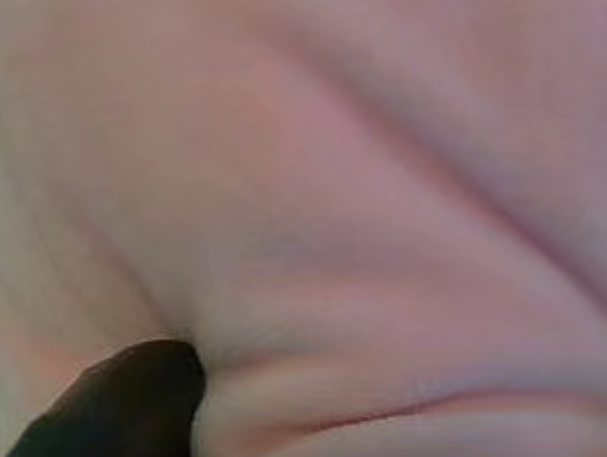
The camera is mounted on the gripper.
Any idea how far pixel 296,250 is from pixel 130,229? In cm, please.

2.1

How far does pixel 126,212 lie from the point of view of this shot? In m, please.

0.094

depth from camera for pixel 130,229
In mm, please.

94

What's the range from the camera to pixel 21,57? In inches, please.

4.2

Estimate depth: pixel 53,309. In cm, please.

10.8

